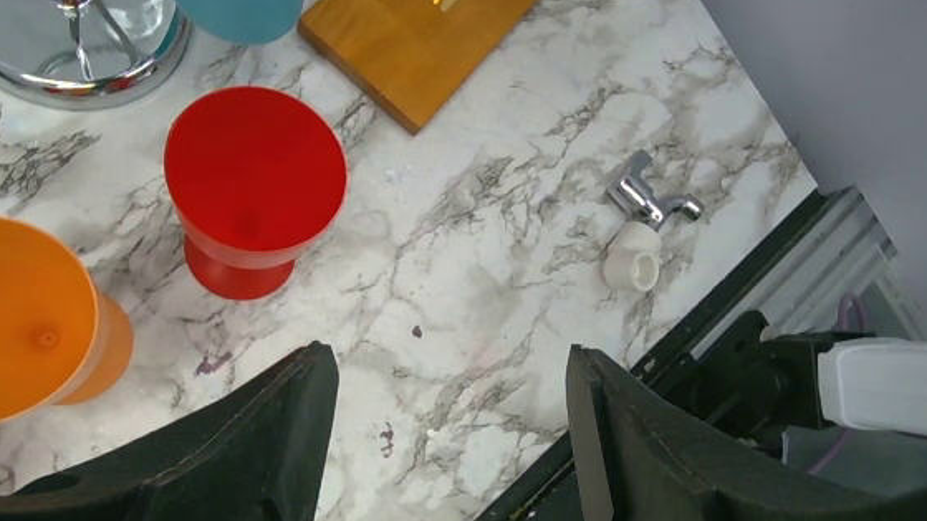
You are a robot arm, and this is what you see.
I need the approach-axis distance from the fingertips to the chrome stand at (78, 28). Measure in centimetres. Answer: Around 31.6 centimetres to go.
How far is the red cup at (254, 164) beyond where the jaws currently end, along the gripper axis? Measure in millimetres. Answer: 168 millimetres.
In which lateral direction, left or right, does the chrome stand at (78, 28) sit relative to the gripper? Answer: Pretty sure it's left.
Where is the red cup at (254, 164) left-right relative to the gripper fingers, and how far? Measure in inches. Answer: Maybe 4.1 inches left.
